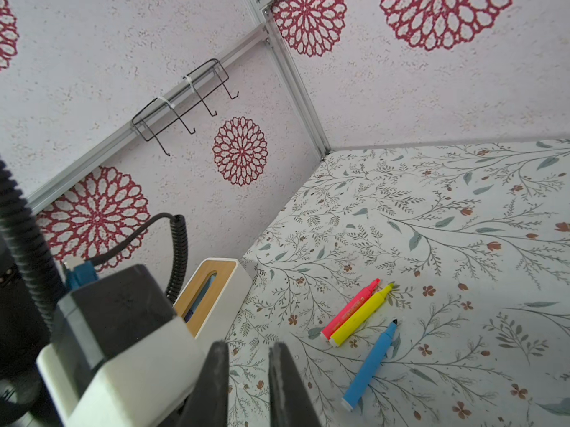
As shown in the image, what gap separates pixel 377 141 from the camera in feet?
2.537

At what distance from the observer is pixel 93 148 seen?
1.584 ft

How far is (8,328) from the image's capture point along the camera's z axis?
0.407 ft

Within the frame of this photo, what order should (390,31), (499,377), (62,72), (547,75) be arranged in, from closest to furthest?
1. (499,377)
2. (62,72)
3. (547,75)
4. (390,31)

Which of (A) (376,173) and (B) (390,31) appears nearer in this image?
(B) (390,31)

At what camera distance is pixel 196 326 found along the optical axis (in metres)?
0.492

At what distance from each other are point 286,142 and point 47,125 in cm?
57.2

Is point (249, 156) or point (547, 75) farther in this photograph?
point (249, 156)

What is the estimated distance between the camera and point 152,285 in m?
0.097

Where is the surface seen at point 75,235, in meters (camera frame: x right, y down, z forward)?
(-0.416, 0.041, 0.508)

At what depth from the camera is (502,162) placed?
1.710ft

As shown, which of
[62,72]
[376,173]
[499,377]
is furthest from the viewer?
[376,173]

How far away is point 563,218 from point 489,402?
0.249 metres

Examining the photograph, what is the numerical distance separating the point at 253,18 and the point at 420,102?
449 millimetres

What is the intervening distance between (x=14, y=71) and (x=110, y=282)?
1.890ft

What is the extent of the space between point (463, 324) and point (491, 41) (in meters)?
0.434

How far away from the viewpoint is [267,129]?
773mm

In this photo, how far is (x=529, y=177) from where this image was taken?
479 mm

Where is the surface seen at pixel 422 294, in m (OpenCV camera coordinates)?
(0.186, 0.104, 0.422)

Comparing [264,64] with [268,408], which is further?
[264,64]

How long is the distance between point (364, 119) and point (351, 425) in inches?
24.71

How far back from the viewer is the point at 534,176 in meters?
0.475

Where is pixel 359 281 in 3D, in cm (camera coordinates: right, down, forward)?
(11.7, 10.3, 48.3)
